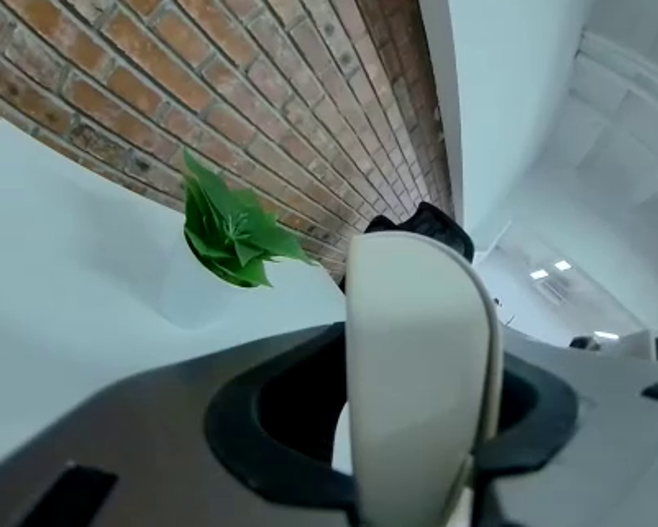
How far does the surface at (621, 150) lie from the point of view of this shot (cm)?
approximately 120.2 cm
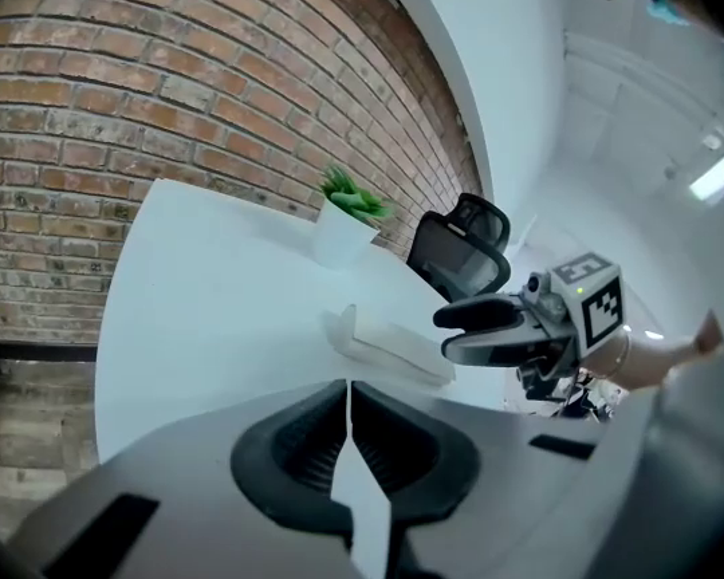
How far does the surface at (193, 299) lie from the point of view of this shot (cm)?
approximately 13.8 cm
